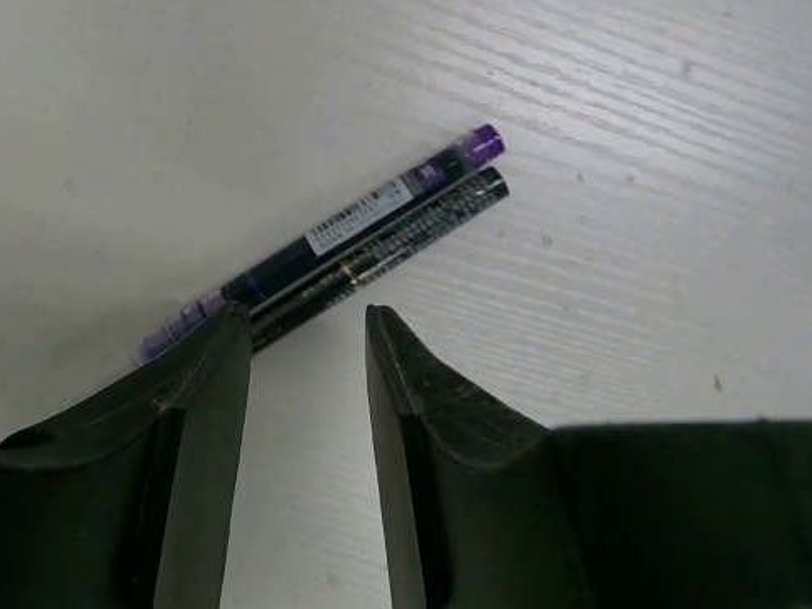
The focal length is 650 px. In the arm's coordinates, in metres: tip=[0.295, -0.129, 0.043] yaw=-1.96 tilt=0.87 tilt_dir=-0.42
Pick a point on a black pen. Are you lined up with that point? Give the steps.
Black pen: at (392, 246)
Where the gripper would land, going straight down: (306, 303)
Gap right in the image ≈ 0.023 m
Gap up in the image ≈ 0.016 m
Image right, in the arm's axes = (cos(yaw), sin(yaw)) = (cos(-1.96), sin(-1.96)) = (-0.379, -0.925)
Image up, in the arm's axes = (-sin(yaw), cos(yaw)) = (0.925, -0.379)
Move = gap right * image right + gap up * image up = 0.023 * (-0.379, -0.925) + 0.016 * (0.925, -0.379) = (0.006, -0.027) m
Target = tip + move = (0.295, -0.129) + (0.006, -0.027) = (0.301, -0.156) m
Length of the move = sqrt(0.006^2 + (-0.027)^2) = 0.028 m
Lined up (within 0.02 m)? 0.028 >= 0.02, so no
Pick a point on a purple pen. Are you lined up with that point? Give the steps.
Purple pen: at (335, 236)
Where the gripper would land, going straight down: (306, 303)
Gap right in the image ≈ 0.008 m
Gap up in the image ≈ 0.018 m
Image right, in the arm's axes = (cos(yaw), sin(yaw)) = (cos(-1.96), sin(-1.96)) = (-0.379, -0.925)
Image up, in the arm's axes = (-sin(yaw), cos(yaw)) = (0.925, -0.379)
Move = gap right * image right + gap up * image up = 0.008 * (-0.379, -0.925) + 0.018 * (0.925, -0.379) = (0.014, -0.014) m
Target = tip + move = (0.295, -0.129) + (0.014, -0.014) = (0.309, -0.143) m
Length of the move = sqrt(0.014^2 + (-0.014)^2) = 0.01980 m
Lined up (within 0.02 m)? 0.01980 < 0.02, so yes
